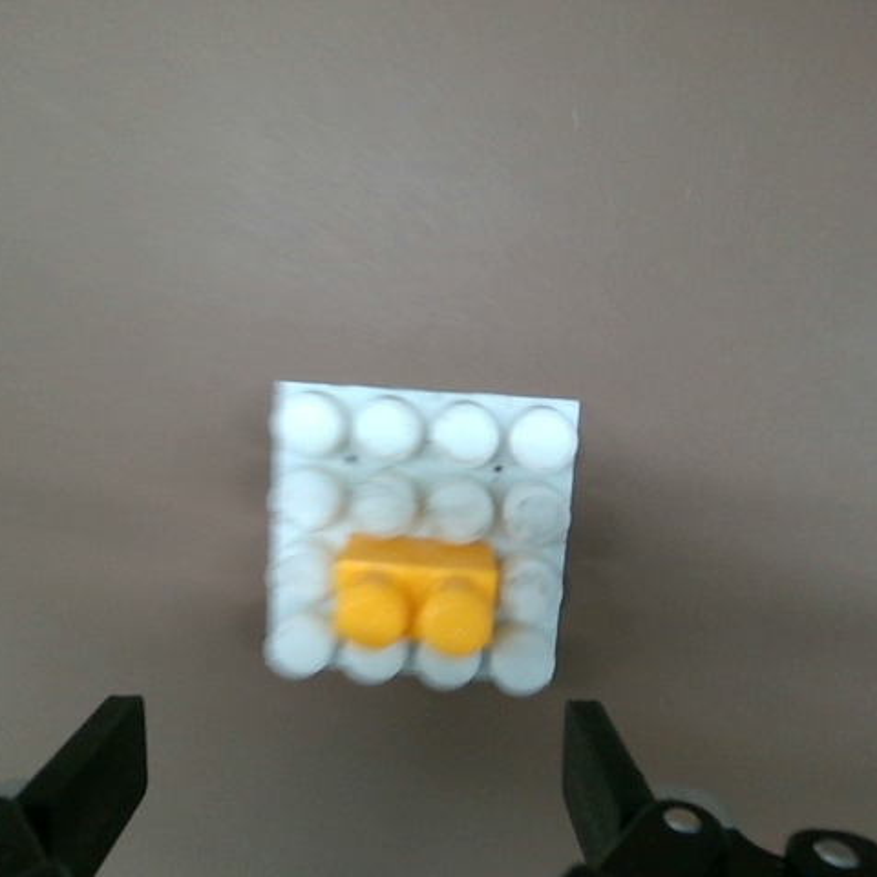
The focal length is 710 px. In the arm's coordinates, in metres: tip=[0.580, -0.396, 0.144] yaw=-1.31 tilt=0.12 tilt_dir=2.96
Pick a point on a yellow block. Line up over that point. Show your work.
Yellow block: pixel (415, 591)
Where the gripper would land: (391, 542)
Gap right in the picture ≈ 0.011 m
Gap up in the picture ≈ -0.014 m
Picture right, in the arm's axes = (cos(yaw), sin(yaw)) = (cos(-1.31), sin(-1.31)) = (0.258, -0.966)
Picture up, in the arm's axes = (-sin(yaw), cos(yaw)) = (0.966, 0.258)
Move = gap right × picture right + gap up × picture up = 0.011 × (0.258, -0.966) + (-0.014) × (0.966, 0.258) = (-0.011, -0.014) m
Goal = tip + move = (0.580, -0.396) + (-0.011, -0.014) = (0.569, -0.410) m
Distance to move = √((-0.011)² + (-0.014)²) = 0.018 m
Lined up before the move (within 0.02 m)? 0.018 < 0.02, so yes
